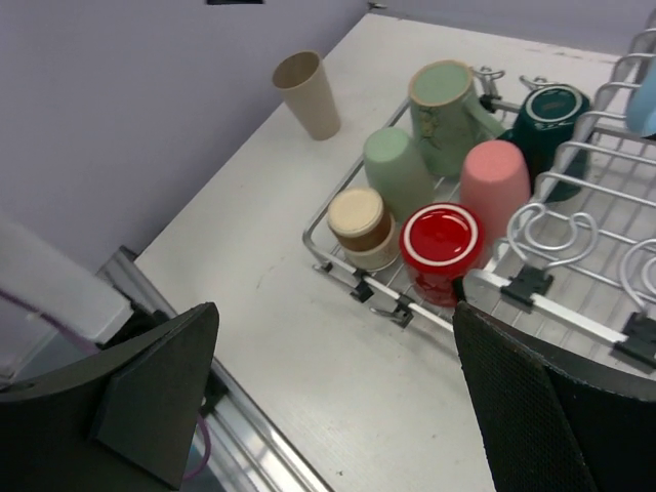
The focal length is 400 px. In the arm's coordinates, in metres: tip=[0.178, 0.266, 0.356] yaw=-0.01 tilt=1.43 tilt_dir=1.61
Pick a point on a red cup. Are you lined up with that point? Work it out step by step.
Red cup: pixel (443, 236)
Going straight down, the gripper lands at: (452, 427)
Gap right in the image ~ 0.029 m, ignoring height (the point only appears left of the landing spot because of the viewpoint)
Gap up in the image ~ 0.155 m
Image right, in the arm's axes = (cos(yaw), sin(yaw)) = (cos(-0.01), sin(-0.01)) = (1.000, -0.010)
Image up, in the arm's axes = (-sin(yaw), cos(yaw)) = (0.010, 1.000)
Move = gap right * image right + gap up * image up = 0.029 * (1.000, -0.010) + 0.155 * (0.010, 1.000) = (0.031, 0.155) m
New position = tip + move = (0.178, 0.266) + (0.031, 0.155) = (0.209, 0.421) m
Length of the move = sqrt(0.031**2 + 0.155**2) = 0.158 m
Lined up (within 0.02 m)? 0.158 >= 0.02, so no
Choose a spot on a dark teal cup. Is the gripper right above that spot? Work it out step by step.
Dark teal cup: pixel (549, 112)
Going straight down, the gripper lands at: (452, 427)
Gap right in the image ~ 0.148 m
Gap up in the image ~ 0.251 m
Image right, in the arm's axes = (cos(yaw), sin(yaw)) = (cos(-0.01), sin(-0.01)) = (1.000, -0.010)
Image up, in the arm's axes = (-sin(yaw), cos(yaw)) = (0.010, 1.000)
Move = gap right * image right + gap up * image up = 0.148 * (1.000, -0.010) + 0.251 * (0.010, 1.000) = (0.151, 0.250) m
New position = tip + move = (0.178, 0.266) + (0.151, 0.250) = (0.329, 0.516) m
Length of the move = sqrt(0.151**2 + 0.250**2) = 0.292 m
Lined up (within 0.02 m)? 0.292 >= 0.02, so no
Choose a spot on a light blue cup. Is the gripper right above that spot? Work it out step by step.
Light blue cup: pixel (641, 107)
Going straight down, the gripper lands at: (452, 427)
Gap right in the image ~ 0.156 m
Gap up in the image ~ 0.123 m
Image right, in the arm's axes = (cos(yaw), sin(yaw)) = (cos(-0.01), sin(-0.01)) = (1.000, -0.010)
Image up, in the arm's axes = (-sin(yaw), cos(yaw)) = (0.010, 1.000)
Move = gap right * image right + gap up * image up = 0.156 * (1.000, -0.010) + 0.123 * (0.010, 1.000) = (0.157, 0.121) m
New position = tip + move = (0.178, 0.266) + (0.157, 0.121) = (0.335, 0.387) m
Length of the move = sqrt(0.157**2 + 0.121**2) = 0.198 m
Lined up (within 0.02 m)? 0.198 >= 0.02, so no
